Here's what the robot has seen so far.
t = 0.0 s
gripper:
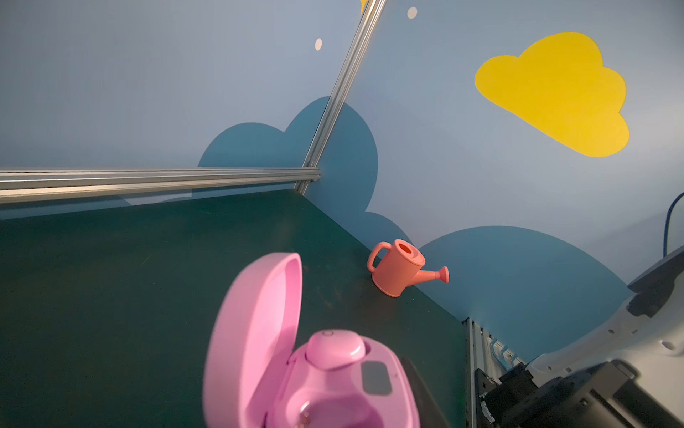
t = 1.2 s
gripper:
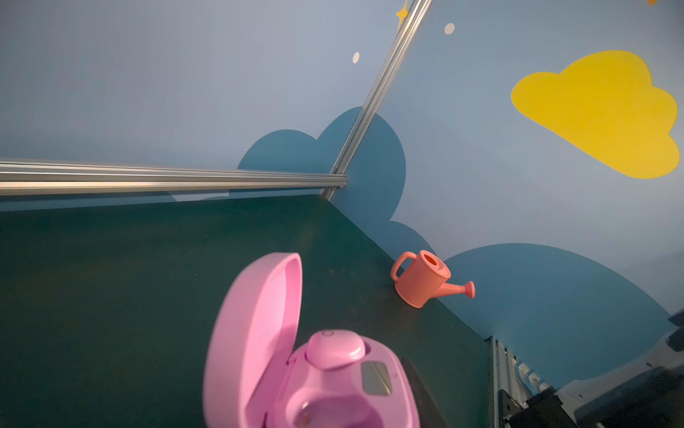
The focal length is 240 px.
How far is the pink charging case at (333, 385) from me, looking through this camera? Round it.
Around 0.08 meters.
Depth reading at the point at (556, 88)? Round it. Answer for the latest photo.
Around 0.55 meters.
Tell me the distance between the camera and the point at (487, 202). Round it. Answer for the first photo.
Around 0.63 meters.
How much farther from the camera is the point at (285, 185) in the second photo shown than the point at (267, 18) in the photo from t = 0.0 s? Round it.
0.19 meters.
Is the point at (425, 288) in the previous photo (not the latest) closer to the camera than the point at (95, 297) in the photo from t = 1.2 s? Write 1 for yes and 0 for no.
0
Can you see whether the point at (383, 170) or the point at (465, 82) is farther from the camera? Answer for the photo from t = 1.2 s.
The point at (383, 170).
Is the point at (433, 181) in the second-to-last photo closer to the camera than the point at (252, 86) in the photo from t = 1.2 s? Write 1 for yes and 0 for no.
0
